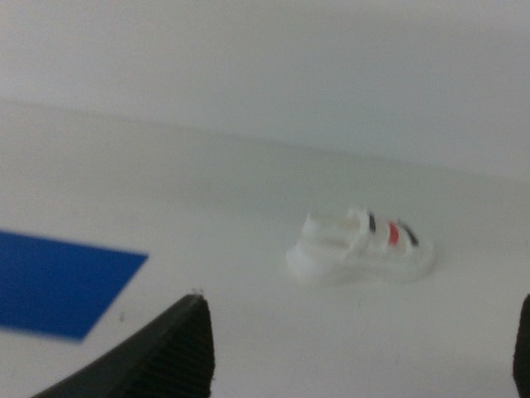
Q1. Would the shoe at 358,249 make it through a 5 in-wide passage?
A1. yes

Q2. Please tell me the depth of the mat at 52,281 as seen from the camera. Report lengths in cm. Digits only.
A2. 36.8

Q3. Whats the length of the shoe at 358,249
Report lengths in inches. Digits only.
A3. 5.1

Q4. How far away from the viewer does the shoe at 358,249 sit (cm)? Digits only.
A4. 41.8

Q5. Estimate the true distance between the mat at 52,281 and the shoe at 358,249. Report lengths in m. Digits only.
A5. 0.232

